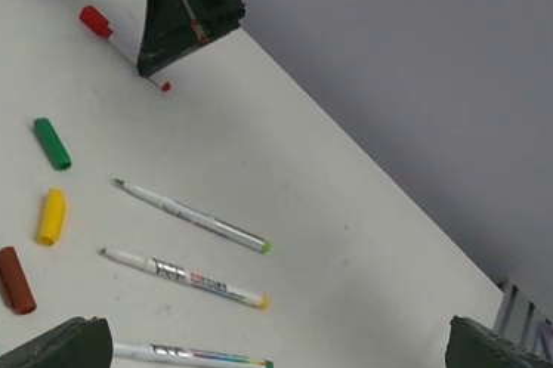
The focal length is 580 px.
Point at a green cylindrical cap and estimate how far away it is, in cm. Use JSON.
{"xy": [52, 144], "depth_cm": 41.0}
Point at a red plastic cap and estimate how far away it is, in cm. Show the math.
Position in the image: (90, 18)
Opposite edges: (82, 8), (109, 36)
Apparent size = √((109 - 82)² + (36 - 8)²) = 39 px
Actual size ≈ 3.4 cm
Depth = focal length · actual size / apparent size = 580 · 3.4 / 39 = 50.6 cm
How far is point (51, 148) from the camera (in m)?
0.410
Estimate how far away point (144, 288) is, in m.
0.391
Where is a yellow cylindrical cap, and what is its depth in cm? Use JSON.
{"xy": [55, 204], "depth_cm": 37.8}
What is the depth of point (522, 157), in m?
0.662
